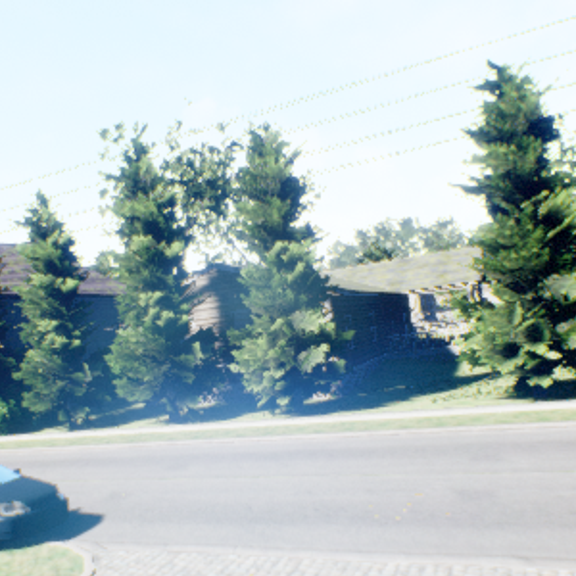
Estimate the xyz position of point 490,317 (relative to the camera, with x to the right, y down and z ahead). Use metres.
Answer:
(6.41, 1.07, 20.25)

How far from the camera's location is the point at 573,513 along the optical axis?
9.66 metres

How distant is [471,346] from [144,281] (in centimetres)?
1280

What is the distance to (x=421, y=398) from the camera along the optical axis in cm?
2390

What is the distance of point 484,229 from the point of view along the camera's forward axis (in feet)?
70.8

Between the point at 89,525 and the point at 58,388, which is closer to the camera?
the point at 89,525

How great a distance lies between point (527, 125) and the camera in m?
20.8

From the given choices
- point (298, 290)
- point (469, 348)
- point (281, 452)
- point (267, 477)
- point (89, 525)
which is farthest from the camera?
point (298, 290)

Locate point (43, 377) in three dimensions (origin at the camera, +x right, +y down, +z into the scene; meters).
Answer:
(-11.42, 4.21, 27.46)

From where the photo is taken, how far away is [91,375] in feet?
88.6

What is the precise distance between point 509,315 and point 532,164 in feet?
15.5

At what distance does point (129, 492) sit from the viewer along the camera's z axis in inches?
557

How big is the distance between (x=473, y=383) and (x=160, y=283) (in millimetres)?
13762

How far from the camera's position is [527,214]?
19.8 meters

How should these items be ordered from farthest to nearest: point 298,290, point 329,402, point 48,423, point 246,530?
1. point 48,423
2. point 329,402
3. point 298,290
4. point 246,530

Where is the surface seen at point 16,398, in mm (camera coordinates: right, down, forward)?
(-13177, 5399, 28376)

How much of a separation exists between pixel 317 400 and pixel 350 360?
2.99 meters

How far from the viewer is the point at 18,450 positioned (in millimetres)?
22392

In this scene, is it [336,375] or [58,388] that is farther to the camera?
[58,388]

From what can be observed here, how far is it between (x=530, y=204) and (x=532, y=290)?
2763 mm

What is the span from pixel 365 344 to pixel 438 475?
19.3 metres

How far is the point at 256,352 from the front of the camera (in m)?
23.0

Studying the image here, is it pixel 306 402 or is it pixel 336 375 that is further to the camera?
pixel 306 402
